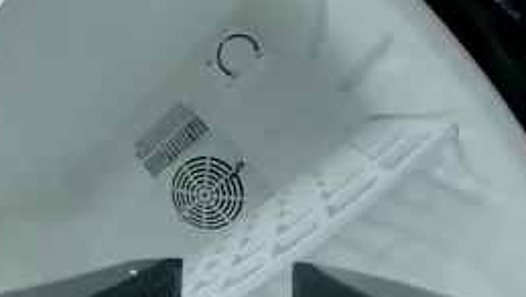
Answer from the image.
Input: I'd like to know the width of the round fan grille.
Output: 81 millimetres
